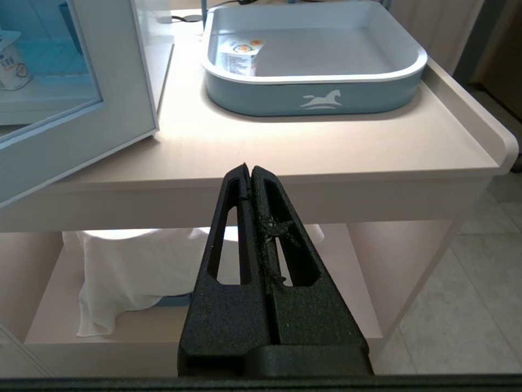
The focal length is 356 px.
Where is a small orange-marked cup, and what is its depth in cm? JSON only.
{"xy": [243, 57], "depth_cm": 54.0}
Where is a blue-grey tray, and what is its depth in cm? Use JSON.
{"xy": [311, 98], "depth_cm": 50.2}
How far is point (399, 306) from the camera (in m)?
0.692
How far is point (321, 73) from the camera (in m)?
0.623
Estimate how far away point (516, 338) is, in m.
1.152
